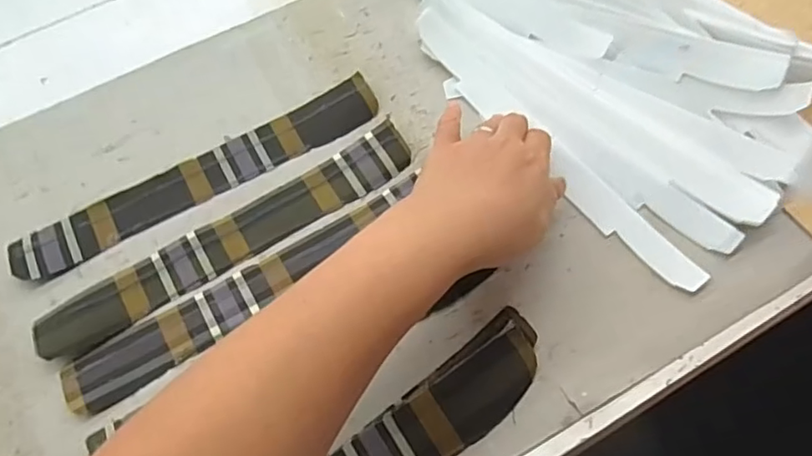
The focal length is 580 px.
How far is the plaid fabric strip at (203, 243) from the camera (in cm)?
37.7
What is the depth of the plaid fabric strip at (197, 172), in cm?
40.0
